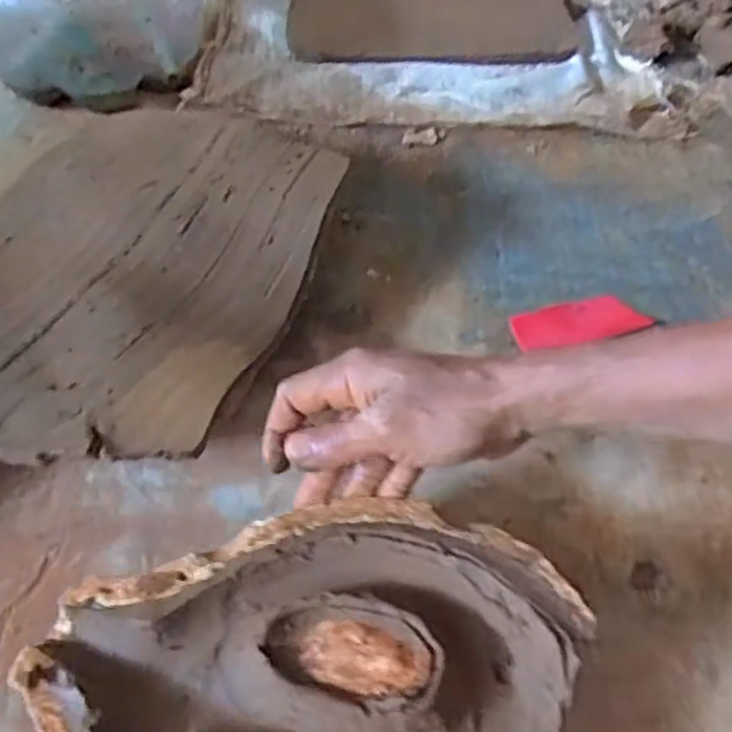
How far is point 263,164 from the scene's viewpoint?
59.2 cm

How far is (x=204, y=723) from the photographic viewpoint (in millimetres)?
379

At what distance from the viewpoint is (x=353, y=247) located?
2.137 ft

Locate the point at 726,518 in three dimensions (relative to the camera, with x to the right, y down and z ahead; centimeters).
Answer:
(24.3, 10.2, 50.1)

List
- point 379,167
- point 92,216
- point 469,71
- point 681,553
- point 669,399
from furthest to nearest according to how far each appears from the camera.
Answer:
point 469,71 > point 379,167 > point 92,216 > point 681,553 > point 669,399

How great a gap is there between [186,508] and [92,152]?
0.32 meters

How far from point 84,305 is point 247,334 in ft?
0.38

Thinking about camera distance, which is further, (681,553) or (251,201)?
(251,201)

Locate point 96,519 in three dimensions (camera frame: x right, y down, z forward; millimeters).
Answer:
(-177, 100, 488)

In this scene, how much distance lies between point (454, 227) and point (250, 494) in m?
0.32

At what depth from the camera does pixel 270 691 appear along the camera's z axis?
38.4cm

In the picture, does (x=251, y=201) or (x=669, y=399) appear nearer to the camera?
(x=669, y=399)

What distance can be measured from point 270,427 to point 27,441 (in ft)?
0.48

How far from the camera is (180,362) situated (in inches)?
19.19

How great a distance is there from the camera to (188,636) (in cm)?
40.2

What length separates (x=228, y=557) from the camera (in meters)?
0.42

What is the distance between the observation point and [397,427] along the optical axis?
1.183ft

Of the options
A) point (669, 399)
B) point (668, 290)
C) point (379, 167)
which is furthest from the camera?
point (379, 167)

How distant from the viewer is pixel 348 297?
0.63 m

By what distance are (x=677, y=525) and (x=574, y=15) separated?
2.336 ft

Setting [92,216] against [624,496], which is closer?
[624,496]

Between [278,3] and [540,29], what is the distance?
0.36 m

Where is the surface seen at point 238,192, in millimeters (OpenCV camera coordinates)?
(-101, -138, 580)
